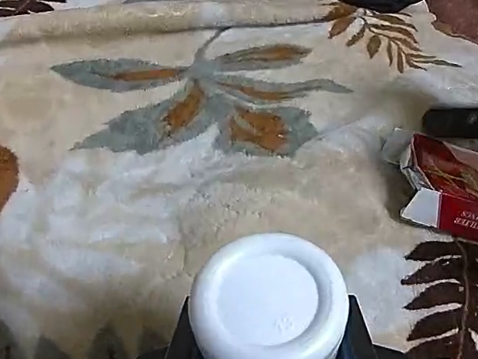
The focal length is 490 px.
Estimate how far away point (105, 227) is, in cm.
19.1
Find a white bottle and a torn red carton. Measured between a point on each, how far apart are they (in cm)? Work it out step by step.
White bottle: at (268, 306), depth ≈ 8.5 cm
Torn red carton: at (469, 196), depth ≈ 22.5 cm
Gap in the image plane ≈ 9.9 cm
Depth gap = 22.5 - 8.5 = 14.0 cm
Straight-line distance = sqrt(gap in the image plane^2 + depth gap^2) = sqrt(9.9^2 + 14.0^2) = 17.1 cm
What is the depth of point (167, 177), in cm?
21.6
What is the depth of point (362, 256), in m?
0.204
